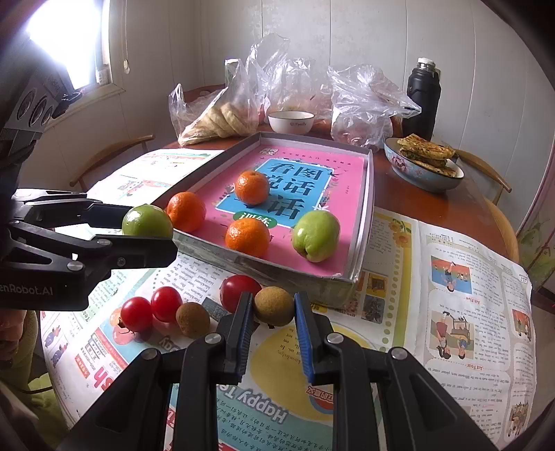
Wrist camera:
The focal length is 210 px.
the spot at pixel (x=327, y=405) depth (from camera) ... 10.9 cm
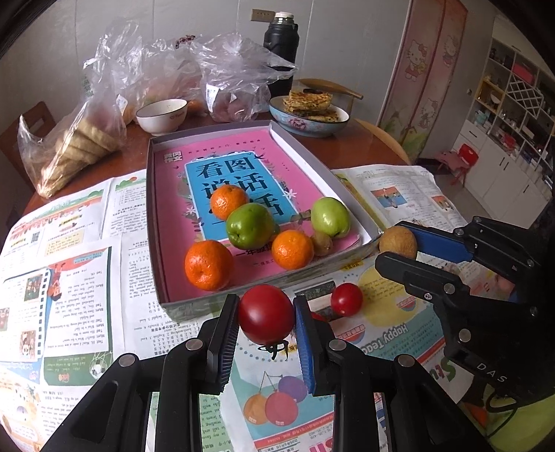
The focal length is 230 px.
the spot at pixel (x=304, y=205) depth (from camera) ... 28.5 cm
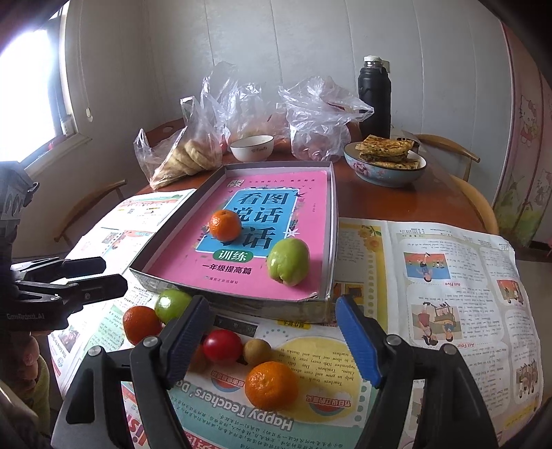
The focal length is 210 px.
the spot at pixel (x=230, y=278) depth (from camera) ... 22.3 cm
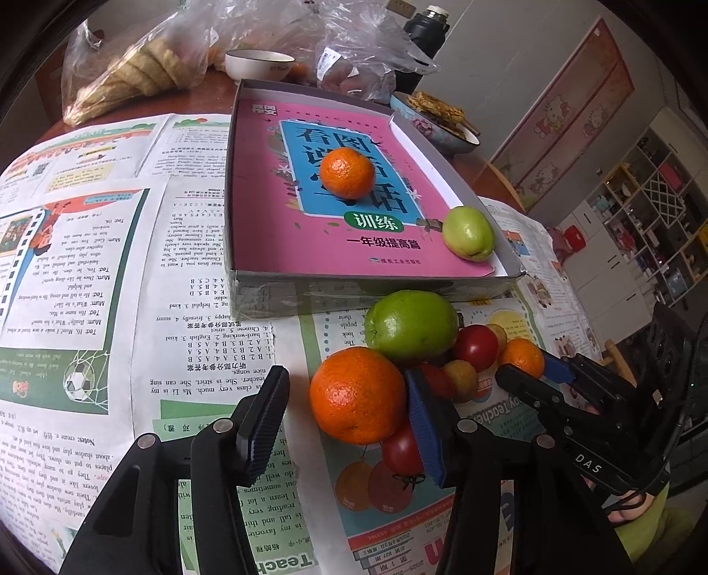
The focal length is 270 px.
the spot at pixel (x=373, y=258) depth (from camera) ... 17.8 cm
